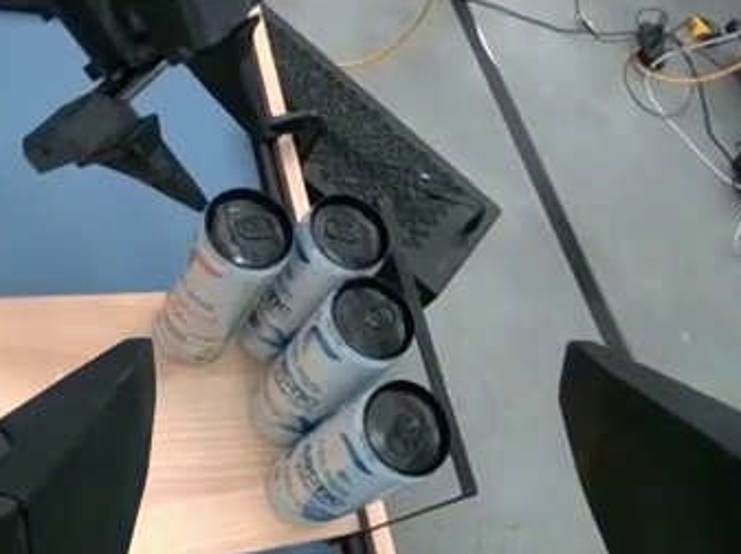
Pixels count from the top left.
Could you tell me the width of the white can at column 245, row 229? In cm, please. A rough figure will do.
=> 5 cm
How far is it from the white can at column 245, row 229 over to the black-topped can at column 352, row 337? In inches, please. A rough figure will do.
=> 4 in
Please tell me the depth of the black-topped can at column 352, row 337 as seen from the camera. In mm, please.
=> 409 mm
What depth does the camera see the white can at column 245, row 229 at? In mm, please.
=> 421 mm
